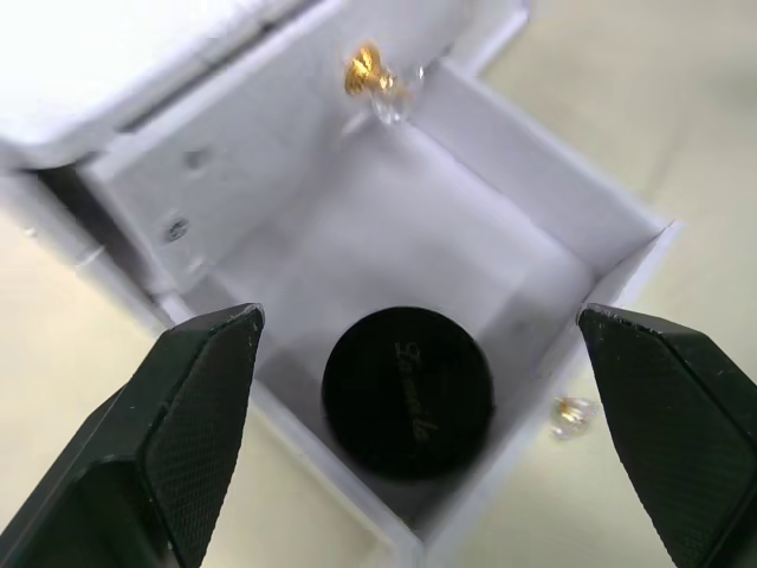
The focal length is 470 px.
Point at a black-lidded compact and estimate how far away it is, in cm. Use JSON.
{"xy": [406, 391], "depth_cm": 13.2}
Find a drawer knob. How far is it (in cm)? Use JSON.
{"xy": [393, 91], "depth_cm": 14.7}
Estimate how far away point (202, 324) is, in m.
0.082
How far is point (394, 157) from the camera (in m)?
0.217
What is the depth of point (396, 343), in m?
0.137
